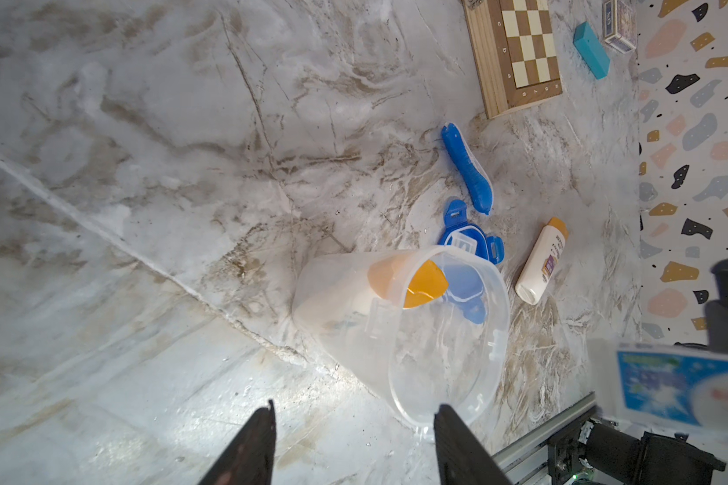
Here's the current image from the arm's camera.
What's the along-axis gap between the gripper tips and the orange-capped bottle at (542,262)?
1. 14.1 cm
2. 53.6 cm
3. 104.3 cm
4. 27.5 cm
4.
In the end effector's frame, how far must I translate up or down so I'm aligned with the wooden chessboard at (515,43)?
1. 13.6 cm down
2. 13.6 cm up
2.
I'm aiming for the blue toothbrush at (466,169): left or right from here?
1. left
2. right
2.
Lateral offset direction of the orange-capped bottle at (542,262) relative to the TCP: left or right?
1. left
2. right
2.
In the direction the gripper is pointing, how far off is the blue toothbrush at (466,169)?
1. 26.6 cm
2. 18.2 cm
1.
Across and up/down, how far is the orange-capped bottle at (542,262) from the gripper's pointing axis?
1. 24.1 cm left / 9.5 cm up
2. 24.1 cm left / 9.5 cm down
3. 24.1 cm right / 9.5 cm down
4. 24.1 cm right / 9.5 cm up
3.
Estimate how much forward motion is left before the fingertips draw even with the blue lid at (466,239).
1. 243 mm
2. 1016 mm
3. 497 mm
1.
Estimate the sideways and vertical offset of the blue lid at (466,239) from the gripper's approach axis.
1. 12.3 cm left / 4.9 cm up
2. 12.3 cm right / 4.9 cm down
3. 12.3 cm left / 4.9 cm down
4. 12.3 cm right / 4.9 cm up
2.
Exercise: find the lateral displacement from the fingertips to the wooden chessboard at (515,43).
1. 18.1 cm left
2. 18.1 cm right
2.
